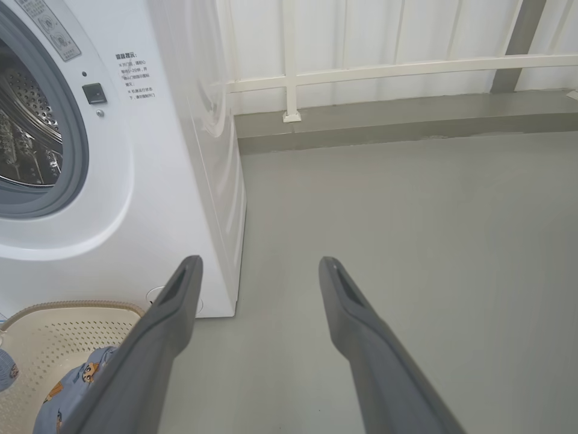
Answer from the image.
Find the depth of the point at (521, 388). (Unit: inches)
19.7 in.
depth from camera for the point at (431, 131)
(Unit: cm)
118.0 cm.
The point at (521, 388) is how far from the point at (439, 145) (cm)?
85.7 cm.
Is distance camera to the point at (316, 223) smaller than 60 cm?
No.
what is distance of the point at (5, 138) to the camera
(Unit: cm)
51.7 cm.
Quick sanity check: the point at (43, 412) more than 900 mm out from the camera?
No.
